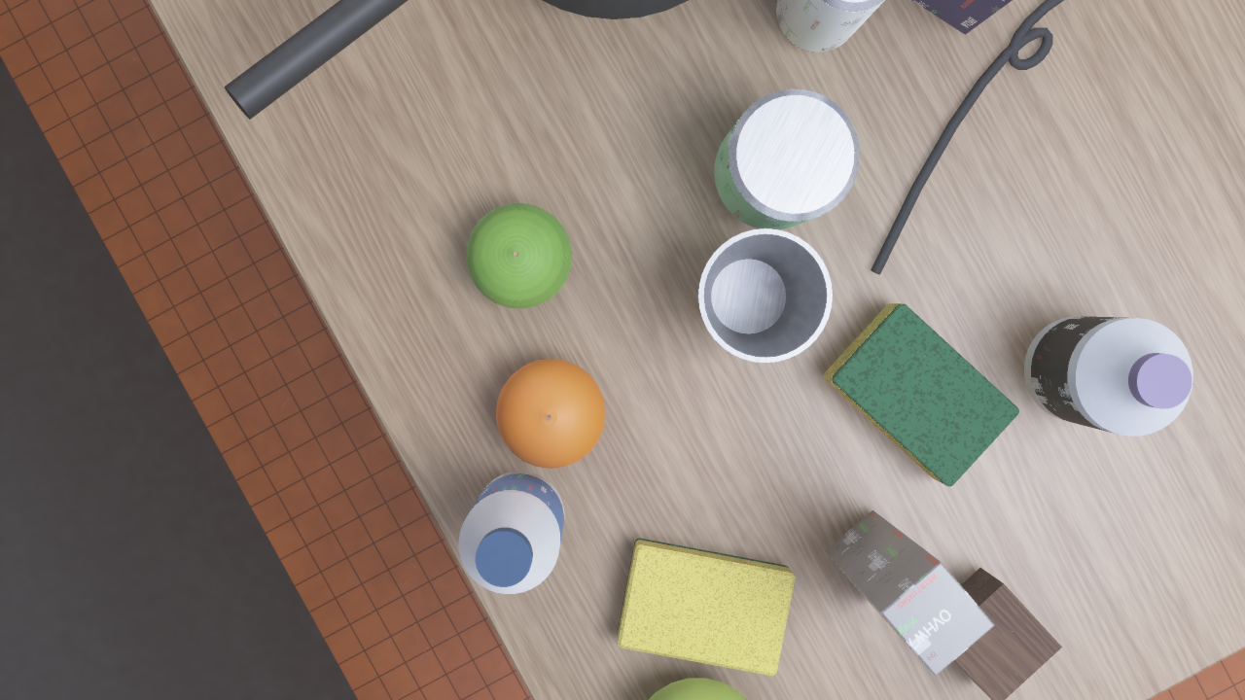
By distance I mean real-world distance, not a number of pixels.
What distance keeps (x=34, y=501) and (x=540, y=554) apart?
538mm

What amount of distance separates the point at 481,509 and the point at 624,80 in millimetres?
293

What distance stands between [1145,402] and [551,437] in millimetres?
336

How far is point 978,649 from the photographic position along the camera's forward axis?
0.864 metres

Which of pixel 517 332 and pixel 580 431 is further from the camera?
pixel 517 332

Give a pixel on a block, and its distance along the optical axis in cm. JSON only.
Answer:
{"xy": [1005, 642], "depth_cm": 86.4}

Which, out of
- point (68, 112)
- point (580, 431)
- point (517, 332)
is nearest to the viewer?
point (580, 431)

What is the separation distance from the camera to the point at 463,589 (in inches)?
64.87

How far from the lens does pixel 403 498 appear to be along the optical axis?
5.390 ft

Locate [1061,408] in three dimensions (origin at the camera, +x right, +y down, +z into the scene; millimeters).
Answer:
(266, 36, 861)

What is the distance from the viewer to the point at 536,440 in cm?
84.9

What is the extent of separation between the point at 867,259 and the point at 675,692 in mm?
297

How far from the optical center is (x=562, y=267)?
85.9 centimetres

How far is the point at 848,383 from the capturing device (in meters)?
0.870

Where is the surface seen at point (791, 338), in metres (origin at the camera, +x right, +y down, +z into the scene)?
(0.100, -0.007, 0.842)

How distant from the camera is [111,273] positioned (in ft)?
5.234

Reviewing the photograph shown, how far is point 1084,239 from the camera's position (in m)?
0.910

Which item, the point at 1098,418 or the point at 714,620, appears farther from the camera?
the point at 714,620
